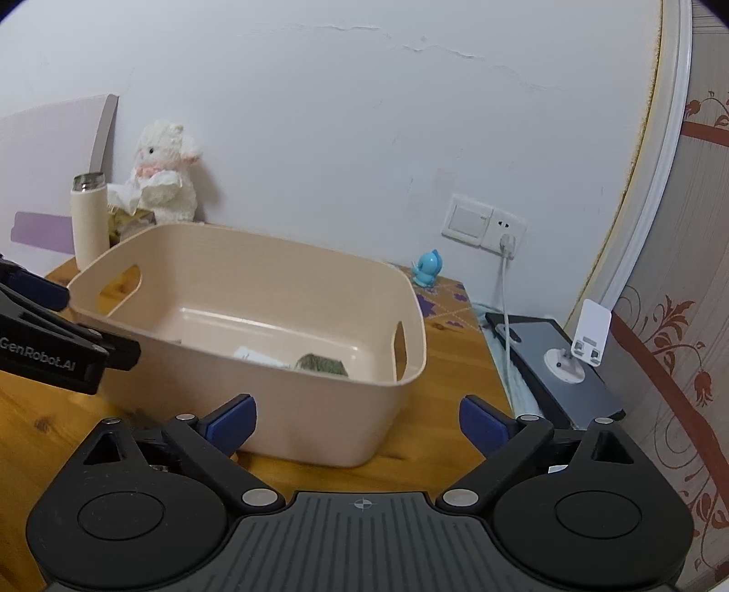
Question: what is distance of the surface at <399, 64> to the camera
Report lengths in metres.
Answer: The depth is 0.487m.

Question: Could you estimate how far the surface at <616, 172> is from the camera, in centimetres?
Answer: That's 54.5cm.

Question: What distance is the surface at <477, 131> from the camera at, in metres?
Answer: It's about 0.545m away.

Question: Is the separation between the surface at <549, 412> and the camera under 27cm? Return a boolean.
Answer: false

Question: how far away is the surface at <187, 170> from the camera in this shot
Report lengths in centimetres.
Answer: Approximately 56.2cm.

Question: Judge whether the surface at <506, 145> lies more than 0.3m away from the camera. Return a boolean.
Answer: true

